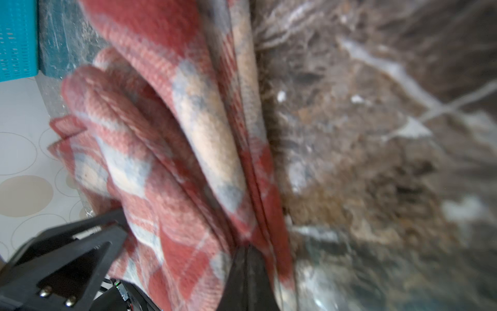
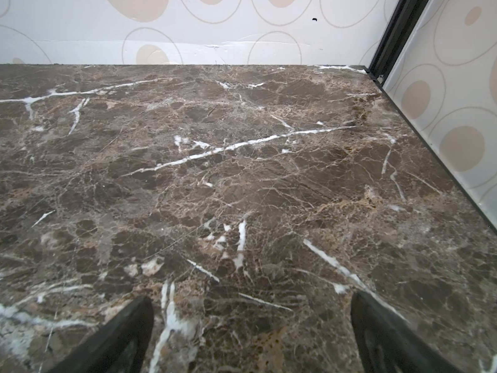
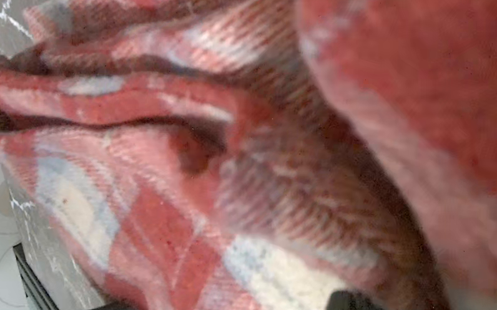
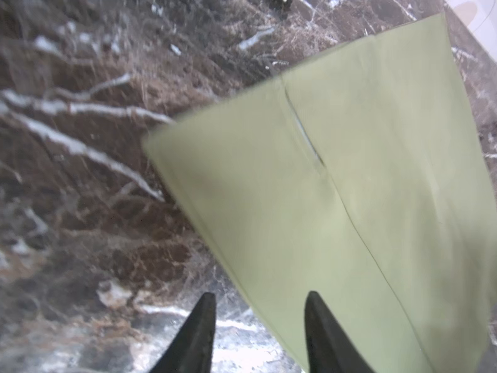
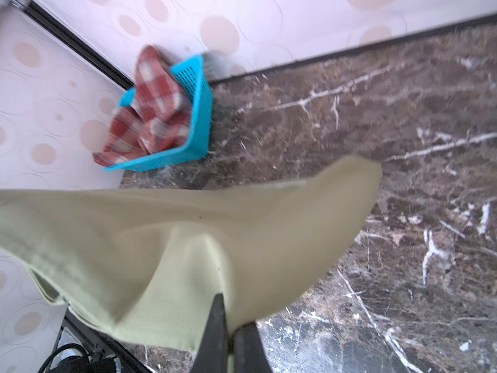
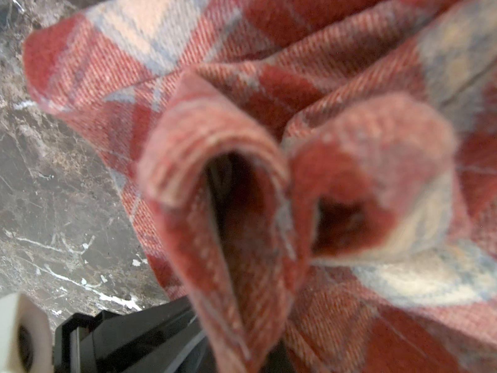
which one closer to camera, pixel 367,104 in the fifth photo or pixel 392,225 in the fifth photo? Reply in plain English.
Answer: In the depth comparison of pixel 367,104 in the fifth photo and pixel 392,225 in the fifth photo, the closer one is pixel 392,225 in the fifth photo.
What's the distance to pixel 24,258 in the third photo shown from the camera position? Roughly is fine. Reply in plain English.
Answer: Along the camera's viewing axis, pixel 24,258 in the third photo shown is 28 in out.
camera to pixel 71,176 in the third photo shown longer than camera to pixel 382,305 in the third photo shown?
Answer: Yes
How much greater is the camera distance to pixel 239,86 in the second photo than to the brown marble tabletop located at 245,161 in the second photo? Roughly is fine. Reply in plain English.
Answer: Seen from the camera, pixel 239,86 in the second photo lies further off than the brown marble tabletop located at 245,161 in the second photo by about 3 in.
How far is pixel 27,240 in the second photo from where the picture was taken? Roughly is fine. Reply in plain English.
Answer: The camera's distance to pixel 27,240 in the second photo comes out to 7 in.
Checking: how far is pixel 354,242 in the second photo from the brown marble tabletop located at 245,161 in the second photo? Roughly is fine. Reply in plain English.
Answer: As the crow flies, pixel 354,242 in the second photo to the brown marble tabletop located at 245,161 in the second photo is 5 in.
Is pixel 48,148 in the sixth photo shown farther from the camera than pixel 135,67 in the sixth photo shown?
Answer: Yes
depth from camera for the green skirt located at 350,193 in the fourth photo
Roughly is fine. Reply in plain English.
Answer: The camera's distance to the green skirt located at 350,193 in the fourth photo comes out to 8 in.
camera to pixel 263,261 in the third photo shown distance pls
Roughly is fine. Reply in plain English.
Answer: From where the picture was taken, pixel 263,261 in the third photo shown is about 5 in away.
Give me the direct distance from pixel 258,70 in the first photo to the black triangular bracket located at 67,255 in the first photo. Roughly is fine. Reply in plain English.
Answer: As the crow flies, pixel 258,70 in the first photo to the black triangular bracket located at 67,255 in the first photo is 8 in.
